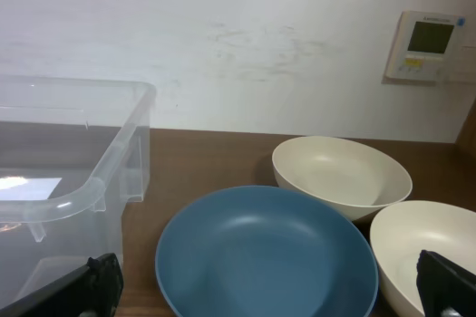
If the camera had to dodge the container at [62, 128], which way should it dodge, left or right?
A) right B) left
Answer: A
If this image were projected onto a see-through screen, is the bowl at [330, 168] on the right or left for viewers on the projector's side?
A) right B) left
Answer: A
